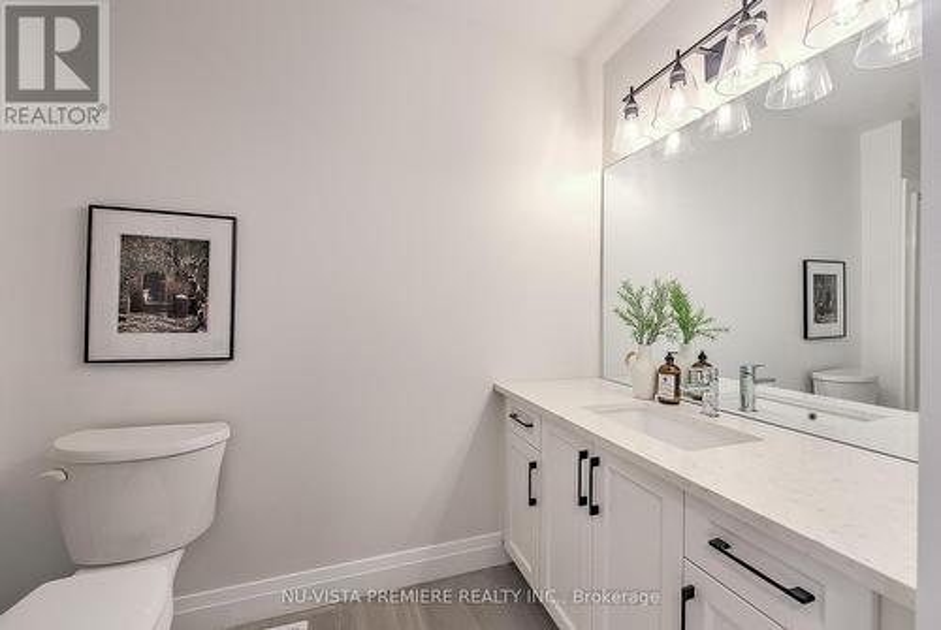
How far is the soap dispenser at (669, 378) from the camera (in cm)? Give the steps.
Opposite edges: (669, 352), (667, 404)
Actual size ≈ 20.3 cm
Size in pixels = √((669 − 667)² + (404 − 352)²) = 52 px
Focal length ≈ 420 px
Distance from the camera = focal length × actual size / size in pixels = 420 × 20.3 / 52 = 164.0 cm
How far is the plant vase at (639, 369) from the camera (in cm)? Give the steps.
Opposite edges: (640, 344), (640, 399)
Actual size ≈ 22.8 cm
Size in pixels = 399 − 344 = 55 px
Distance from the camera = focal length × actual size / size in pixels = 420 × 22.8 / 55 = 174.1 cm
